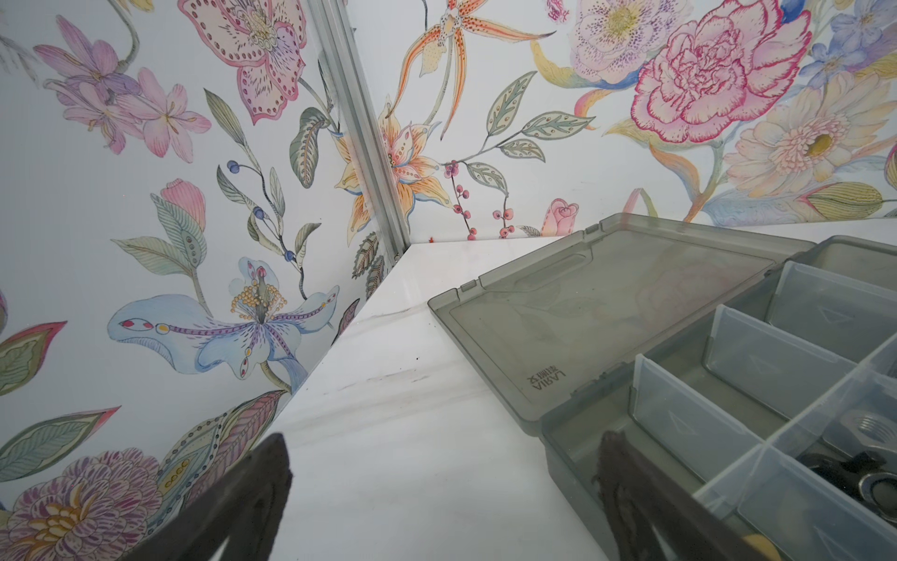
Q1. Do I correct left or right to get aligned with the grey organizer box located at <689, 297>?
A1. right

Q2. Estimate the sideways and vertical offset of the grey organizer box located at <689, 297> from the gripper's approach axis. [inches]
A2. 9.1 right / 2.5 down

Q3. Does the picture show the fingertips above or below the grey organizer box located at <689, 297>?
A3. below

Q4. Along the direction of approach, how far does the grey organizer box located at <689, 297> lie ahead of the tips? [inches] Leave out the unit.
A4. 7.4

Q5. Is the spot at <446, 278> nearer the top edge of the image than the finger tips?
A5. yes

